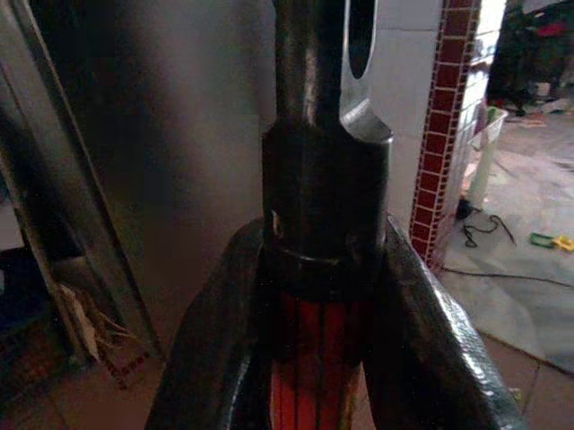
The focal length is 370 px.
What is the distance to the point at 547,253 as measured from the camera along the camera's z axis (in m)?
1.217

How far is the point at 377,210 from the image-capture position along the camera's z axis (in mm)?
62

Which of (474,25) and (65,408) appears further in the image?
(65,408)

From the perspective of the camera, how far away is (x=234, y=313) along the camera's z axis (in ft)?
0.198

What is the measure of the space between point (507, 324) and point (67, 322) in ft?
3.630

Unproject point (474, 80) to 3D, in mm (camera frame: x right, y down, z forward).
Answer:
(387, -283, 770)

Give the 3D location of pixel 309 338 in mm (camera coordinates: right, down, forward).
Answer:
(4, 24, 71)

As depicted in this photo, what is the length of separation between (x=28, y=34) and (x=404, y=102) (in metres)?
0.690

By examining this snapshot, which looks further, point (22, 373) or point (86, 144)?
point (22, 373)

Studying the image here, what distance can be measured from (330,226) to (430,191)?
2.892 feet

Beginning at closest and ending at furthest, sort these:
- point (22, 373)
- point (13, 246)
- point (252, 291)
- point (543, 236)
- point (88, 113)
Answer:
point (252, 291) < point (88, 113) < point (13, 246) < point (22, 373) < point (543, 236)

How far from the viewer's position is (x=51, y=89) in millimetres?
512

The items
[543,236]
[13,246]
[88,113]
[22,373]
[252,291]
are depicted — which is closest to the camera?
[252,291]

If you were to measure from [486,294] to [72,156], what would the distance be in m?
1.100

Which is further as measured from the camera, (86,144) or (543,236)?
(543,236)

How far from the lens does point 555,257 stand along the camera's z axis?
3.941 feet

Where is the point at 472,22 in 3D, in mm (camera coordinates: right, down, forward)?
(331, -351, 668)

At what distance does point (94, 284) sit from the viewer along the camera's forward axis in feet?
2.966

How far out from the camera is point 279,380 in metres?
0.082

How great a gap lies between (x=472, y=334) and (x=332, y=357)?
27 millimetres

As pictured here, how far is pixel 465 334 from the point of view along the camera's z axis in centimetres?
5.9

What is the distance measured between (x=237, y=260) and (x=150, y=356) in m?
0.964

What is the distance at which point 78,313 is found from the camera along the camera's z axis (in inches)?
33.21
